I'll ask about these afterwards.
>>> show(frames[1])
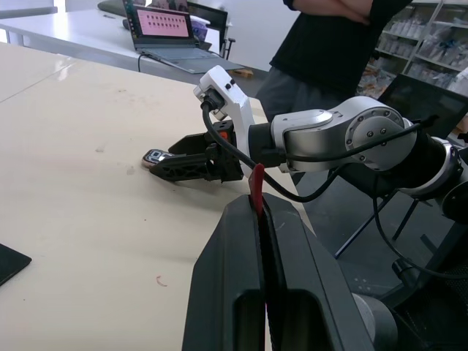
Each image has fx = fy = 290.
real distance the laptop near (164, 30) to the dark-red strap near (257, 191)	102.0 cm.
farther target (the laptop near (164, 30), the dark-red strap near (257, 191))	The laptop.
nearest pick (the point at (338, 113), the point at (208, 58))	The point at (338, 113).
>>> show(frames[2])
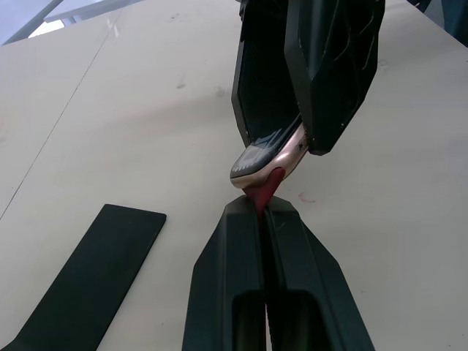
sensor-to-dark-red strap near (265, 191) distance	8.4 cm.
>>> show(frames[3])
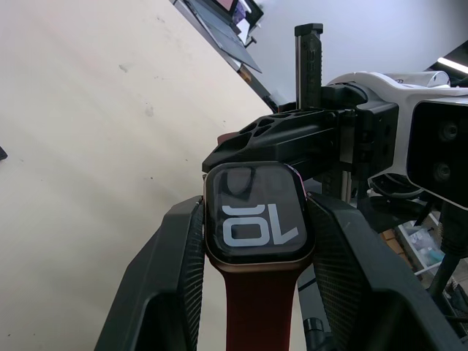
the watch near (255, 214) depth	9.3 cm.
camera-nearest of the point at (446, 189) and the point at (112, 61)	The point at (446, 189).
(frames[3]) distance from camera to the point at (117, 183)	20.0 cm.
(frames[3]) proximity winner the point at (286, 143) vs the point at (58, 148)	The point at (286, 143).
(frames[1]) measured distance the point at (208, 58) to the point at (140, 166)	75.8 cm.
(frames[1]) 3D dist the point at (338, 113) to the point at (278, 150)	7.2 cm.
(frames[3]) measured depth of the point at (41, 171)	16.3 cm.
